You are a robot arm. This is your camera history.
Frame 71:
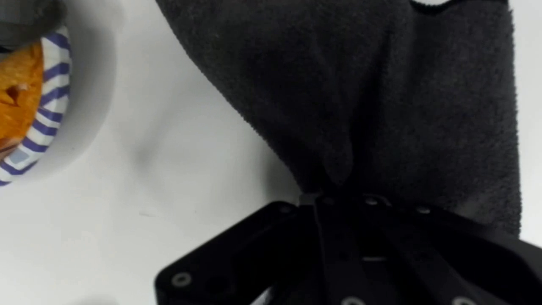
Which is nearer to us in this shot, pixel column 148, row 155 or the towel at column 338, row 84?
the towel at column 338, row 84
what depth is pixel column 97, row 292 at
21.7 centimetres
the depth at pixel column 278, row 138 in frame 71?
15.4 centimetres
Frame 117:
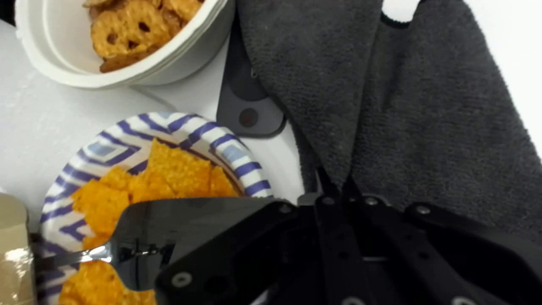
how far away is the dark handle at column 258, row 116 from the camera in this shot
19.3 centimetres
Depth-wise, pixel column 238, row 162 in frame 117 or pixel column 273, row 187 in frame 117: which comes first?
pixel column 238, row 162 in frame 117
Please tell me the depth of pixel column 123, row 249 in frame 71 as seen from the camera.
20.7 centimetres
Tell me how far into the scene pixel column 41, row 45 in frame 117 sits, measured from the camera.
19.9 centimetres
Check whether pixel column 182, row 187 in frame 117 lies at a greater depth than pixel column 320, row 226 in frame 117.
yes
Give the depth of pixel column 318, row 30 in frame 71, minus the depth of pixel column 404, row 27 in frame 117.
-3.5 centimetres
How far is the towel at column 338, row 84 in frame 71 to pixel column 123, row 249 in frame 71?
17.3 centimetres
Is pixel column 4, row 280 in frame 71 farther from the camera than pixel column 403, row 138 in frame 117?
yes
